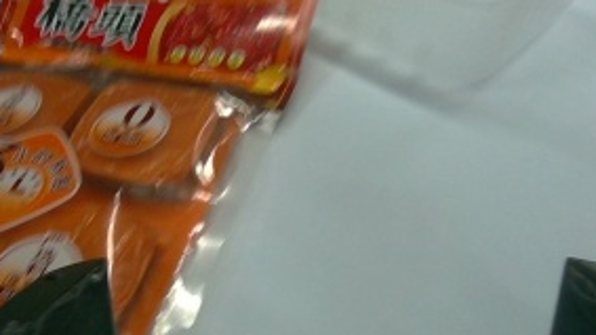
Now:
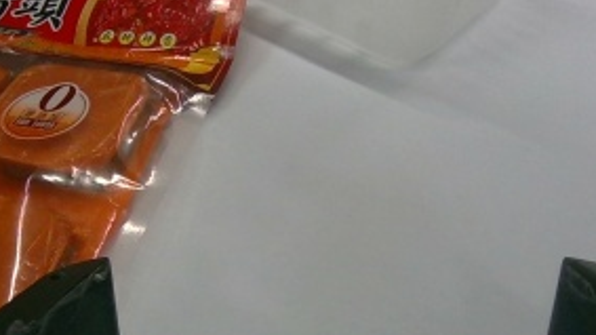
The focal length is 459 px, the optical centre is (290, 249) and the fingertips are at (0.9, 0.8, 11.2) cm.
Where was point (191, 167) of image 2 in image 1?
[259, 182]
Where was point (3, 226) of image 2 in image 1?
[96, 235]
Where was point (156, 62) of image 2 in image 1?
[225, 81]
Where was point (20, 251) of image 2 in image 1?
[112, 259]
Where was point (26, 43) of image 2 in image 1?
[102, 61]
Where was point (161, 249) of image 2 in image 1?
[232, 259]
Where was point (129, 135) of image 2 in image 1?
[204, 151]
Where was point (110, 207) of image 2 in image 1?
[190, 219]
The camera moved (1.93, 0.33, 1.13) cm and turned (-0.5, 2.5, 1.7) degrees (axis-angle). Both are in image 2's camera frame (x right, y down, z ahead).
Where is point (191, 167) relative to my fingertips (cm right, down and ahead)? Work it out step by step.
Match in image 1: (259, 182)
Lens distortion: small
Without the rotation = (259, 182) rotated by (0.5, -2.5, -1.7) degrees = (237, 179)
Parallax in x = 237 - 191 = 46 px
Pixels from centre = 237 - 290 = -53 px
Depth = (focal length * move right - pixels from centre * move ahead) / parallax = (459 * 1.93 - (-53) * 1.13) / 46 = (885.87 - (-59.89)) / 46 = 945.76 / 46 = 20.6 cm
Right of the camera = (x - centre x) * depth / focal length = (191 - 290) * 20.6 / 459 = -4.4 cm
Down from the camera = (y - centre y) * depth / focal length = (167 - 249) * 20.6 / 459 = -3.7 cm
Offset = (right, down, depth) - fingertips = (-4.4, -3.7, 20.6) - (0.9, 0.8, 11.2) = (-5.3, -4.5, 9.4) cm
Between the fingers? no
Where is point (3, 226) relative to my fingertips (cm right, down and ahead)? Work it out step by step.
Match in image 1: (96, 235)
Lens distortion: small
Without the rotation = (96, 235) rotated by (0.5, -2.5, -1.7) degrees = (71, 237)
Parallax in x = 71 - 3 = 68 px
Pixels from centre = 71 - 290 = -219 px
Depth = (focal length * move right - pixels from centre * move ahead) / parallax = (459 * 1.93 - (-219) * 1.13) / 68 = (885.87 - (-247.47)) / 68 = 1133.34 / 68 = 16.7 cm
Right of the camera = (x - centre x) * depth / focal length = (3 - 290) * 16.7 / 459 = -10.4 cm
Down from the camera = (y - centre y) * depth / focal length = (226 - 249) * 16.7 / 459 = -0.8 cm
Offset = (right, down, depth) - fingertips = (-10.4, -0.8, 16.7) - (0.9, 0.8, 11.2) = (-11.3, -1.6, 5.5) cm
Between the fingers? no
